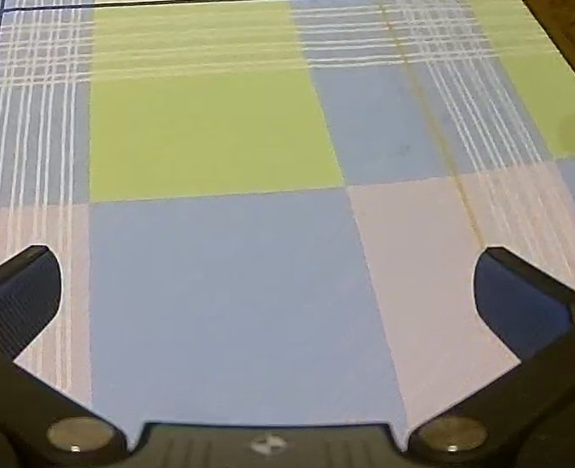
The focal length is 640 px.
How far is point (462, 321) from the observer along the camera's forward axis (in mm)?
328

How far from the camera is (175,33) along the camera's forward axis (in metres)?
0.41

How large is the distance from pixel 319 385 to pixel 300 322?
0.114ft

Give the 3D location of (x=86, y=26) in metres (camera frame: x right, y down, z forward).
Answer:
(-0.140, -0.140, 0.408)

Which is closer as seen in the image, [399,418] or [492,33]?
[399,418]

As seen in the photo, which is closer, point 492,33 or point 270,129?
point 270,129

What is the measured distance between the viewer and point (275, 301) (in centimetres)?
32.4

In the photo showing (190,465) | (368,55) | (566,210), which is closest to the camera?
(190,465)

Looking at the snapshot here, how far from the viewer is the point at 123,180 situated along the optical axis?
13.83 inches

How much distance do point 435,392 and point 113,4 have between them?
33.2 centimetres

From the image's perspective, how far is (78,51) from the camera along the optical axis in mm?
397

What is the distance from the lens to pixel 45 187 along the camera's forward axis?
34.2cm

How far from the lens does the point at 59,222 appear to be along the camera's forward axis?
0.33 meters

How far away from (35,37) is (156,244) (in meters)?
0.18

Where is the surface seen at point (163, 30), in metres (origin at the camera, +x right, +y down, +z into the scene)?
(-0.086, -0.138, 0.414)

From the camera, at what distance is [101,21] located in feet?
1.35

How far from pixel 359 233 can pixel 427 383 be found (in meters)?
0.09

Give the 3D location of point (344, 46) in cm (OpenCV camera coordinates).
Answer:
(4.0, -12.8, 42.4)

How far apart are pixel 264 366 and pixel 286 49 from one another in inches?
8.64

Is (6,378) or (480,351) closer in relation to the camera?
(6,378)

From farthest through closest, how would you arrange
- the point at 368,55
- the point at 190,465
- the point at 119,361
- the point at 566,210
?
the point at 368,55 > the point at 566,210 > the point at 119,361 > the point at 190,465

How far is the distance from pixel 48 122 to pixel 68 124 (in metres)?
0.01

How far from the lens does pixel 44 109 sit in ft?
1.22
